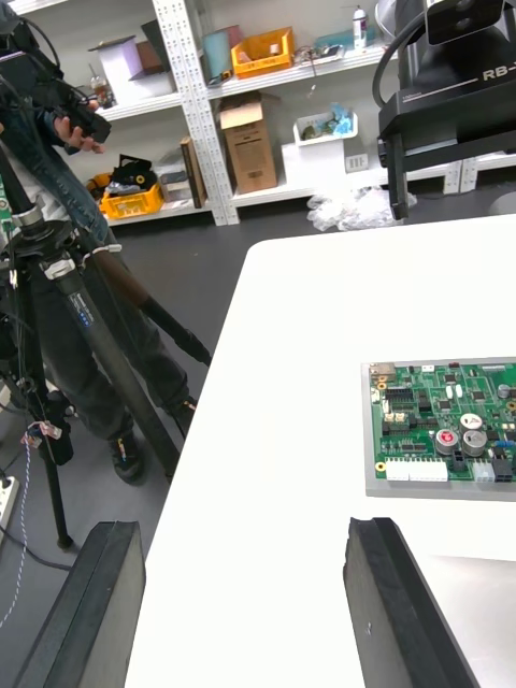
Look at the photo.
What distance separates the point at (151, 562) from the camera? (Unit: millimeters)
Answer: 519 millimeters.
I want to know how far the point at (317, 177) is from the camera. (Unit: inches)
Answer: 99.6 inches.
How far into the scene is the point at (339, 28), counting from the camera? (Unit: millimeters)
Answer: 2268 millimeters.
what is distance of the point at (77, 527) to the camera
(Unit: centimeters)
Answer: 139.6 centimeters.
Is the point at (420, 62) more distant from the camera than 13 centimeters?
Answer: Yes.
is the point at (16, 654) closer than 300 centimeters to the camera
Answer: Yes.
